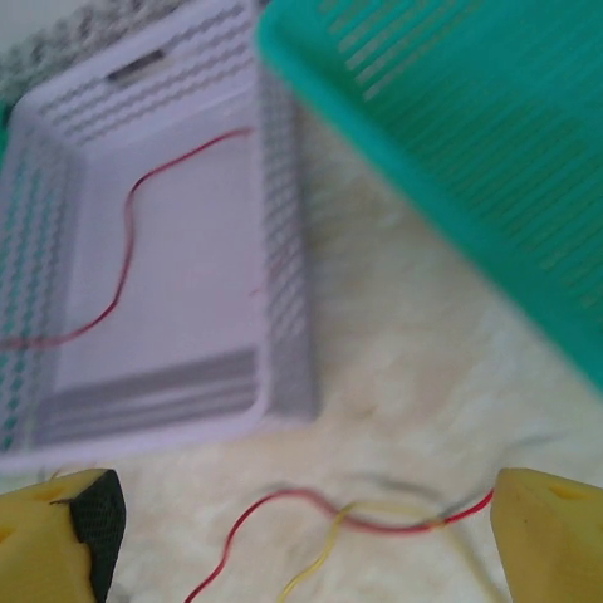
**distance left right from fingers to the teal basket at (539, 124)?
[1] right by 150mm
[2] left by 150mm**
1

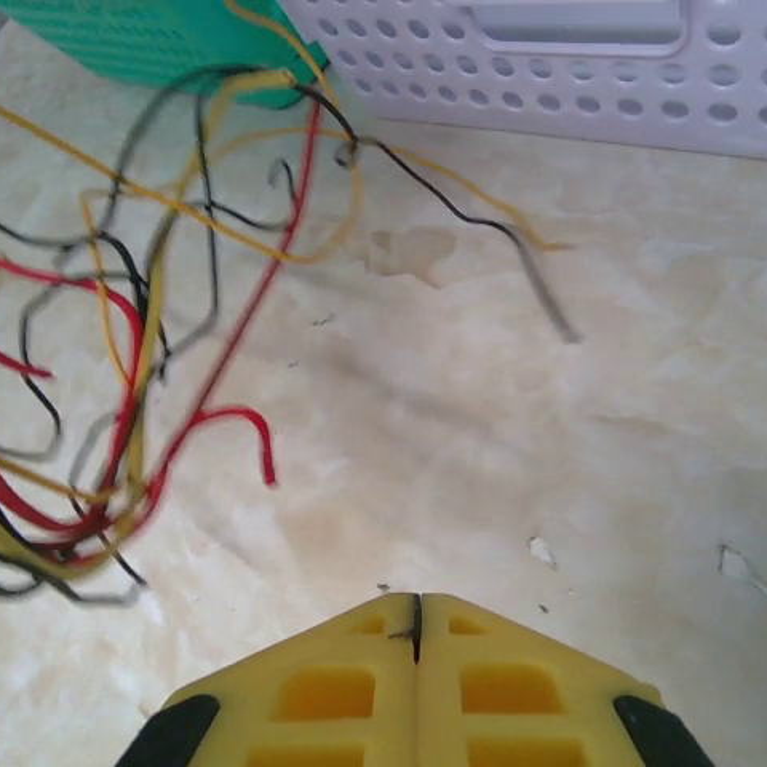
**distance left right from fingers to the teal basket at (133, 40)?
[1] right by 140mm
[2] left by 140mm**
2

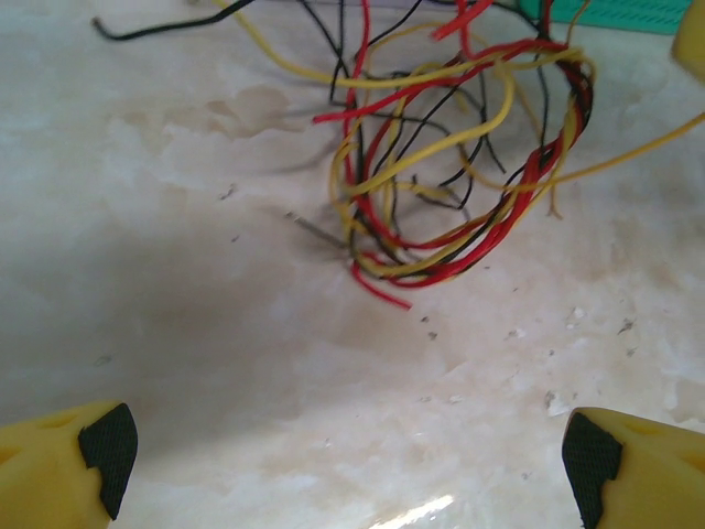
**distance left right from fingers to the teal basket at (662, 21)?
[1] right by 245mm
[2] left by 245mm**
1

